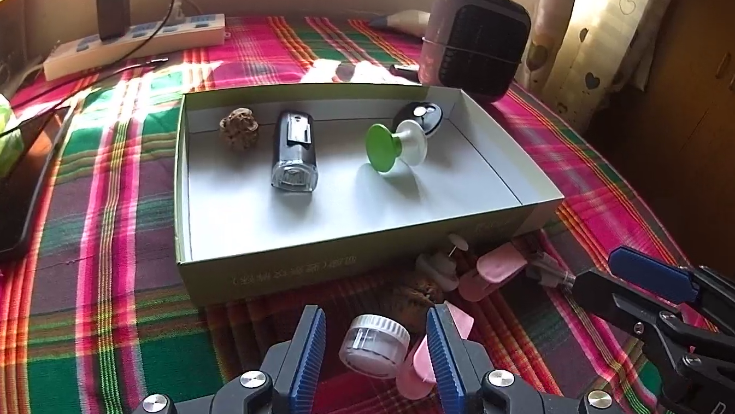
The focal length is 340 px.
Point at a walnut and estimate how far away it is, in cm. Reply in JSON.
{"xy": [237, 126], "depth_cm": 19.5}
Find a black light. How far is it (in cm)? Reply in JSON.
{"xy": [294, 157], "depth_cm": 19.1}
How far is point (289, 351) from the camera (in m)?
0.091
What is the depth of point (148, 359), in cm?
11.9
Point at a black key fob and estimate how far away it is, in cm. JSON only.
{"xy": [425, 114], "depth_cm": 25.9}
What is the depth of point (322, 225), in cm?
19.2
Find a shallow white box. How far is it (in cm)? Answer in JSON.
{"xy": [485, 155], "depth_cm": 27.9}
